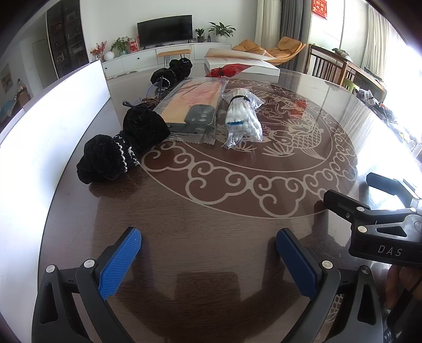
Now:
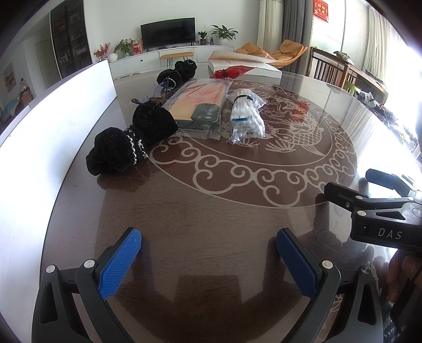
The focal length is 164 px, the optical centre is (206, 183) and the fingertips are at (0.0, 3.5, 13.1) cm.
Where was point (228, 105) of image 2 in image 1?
[224, 106]
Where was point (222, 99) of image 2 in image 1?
[217, 100]
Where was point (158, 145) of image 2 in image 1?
[150, 151]
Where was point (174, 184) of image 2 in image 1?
[166, 194]
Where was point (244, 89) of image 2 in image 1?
[241, 89]
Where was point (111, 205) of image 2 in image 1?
[103, 216]
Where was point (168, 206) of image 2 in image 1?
[159, 218]
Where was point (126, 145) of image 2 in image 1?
[115, 153]
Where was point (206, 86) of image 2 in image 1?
[201, 85]
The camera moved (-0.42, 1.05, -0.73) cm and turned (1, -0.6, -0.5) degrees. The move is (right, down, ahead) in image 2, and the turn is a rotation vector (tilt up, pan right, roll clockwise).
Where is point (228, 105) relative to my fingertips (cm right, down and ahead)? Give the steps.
Match in image 1: (224, 106)
Lens distortion: small
Corrected for the turn = (224, 106) rotated by (-1, 0.6, 0.5) degrees = (226, 110)
Parallax in y = 110 - 105 = 5 px, too small to triangulate
Estimated depth: about 23.8 cm
Right of the camera: about 3.5 cm
Down from the camera: about -12.4 cm
From the fingertips = (right, down, depth) - fingertips = (3.5, -12.4, 23.8) - (0.0, 3.5, 13.1) = (3.5, -15.9, 10.7) cm
Between the fingers? no
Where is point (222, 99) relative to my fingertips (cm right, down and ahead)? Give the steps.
Match in image 1: (217, 100)
Lens distortion: too large to triangulate
Estimated depth: about 22.9 cm
Right of the camera: about 2.4 cm
Down from the camera: about -13.0 cm
From the fingertips = (right, down, depth) - fingertips = (2.4, -13.0, 22.9) - (0.0, 3.5, 13.1) = (2.4, -16.5, 9.8) cm
Between the fingers? no
